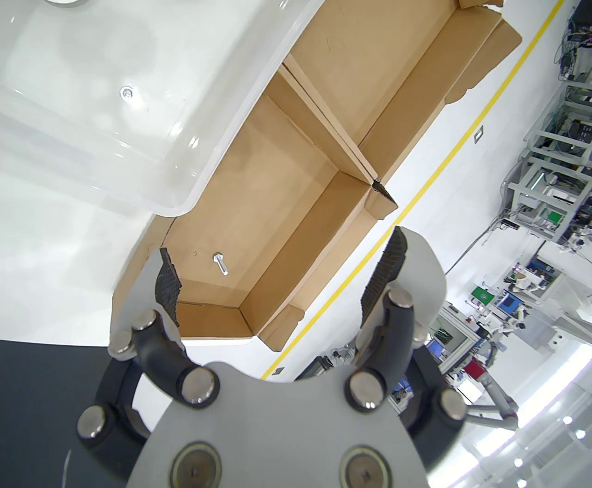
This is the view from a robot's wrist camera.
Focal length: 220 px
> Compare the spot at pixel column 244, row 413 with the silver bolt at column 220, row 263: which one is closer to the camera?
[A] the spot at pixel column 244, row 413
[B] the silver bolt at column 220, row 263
[A] the spot at pixel column 244, row 413
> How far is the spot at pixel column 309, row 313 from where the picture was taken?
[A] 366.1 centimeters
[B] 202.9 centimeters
[B] 202.9 centimeters
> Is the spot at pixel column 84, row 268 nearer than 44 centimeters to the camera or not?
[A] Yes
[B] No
[A] Yes
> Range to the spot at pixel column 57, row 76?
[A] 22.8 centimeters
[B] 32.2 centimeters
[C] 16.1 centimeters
[C] 16.1 centimeters
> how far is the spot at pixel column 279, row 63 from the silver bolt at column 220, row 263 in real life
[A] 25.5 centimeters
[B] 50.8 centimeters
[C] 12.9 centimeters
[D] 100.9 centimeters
[A] 25.5 centimeters
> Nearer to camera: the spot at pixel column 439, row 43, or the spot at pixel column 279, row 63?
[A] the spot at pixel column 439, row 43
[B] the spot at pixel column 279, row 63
[B] the spot at pixel column 279, row 63
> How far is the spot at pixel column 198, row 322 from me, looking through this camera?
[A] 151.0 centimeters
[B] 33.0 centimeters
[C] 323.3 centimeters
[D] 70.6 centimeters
[B] 33.0 centimeters
